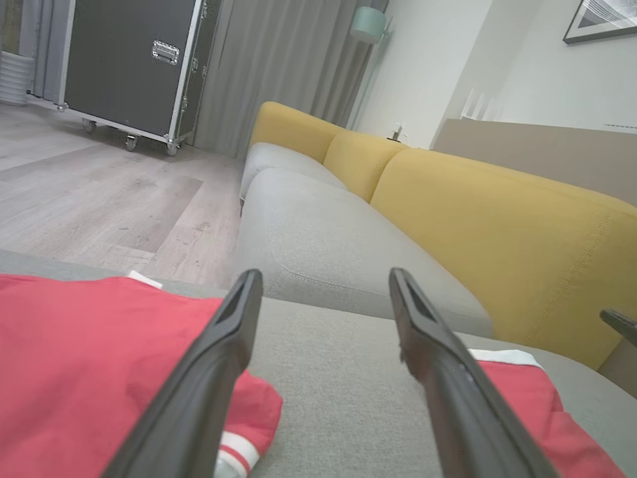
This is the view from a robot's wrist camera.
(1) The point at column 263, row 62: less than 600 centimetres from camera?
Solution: yes
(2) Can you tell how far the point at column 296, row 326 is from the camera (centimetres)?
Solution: 35.0 centimetres
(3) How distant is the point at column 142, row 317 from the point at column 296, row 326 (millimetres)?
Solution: 173 millimetres
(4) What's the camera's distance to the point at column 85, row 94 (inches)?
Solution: 81.5 inches
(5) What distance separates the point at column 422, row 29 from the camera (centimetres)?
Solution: 235.9 centimetres
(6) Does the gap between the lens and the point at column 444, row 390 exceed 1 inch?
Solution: yes
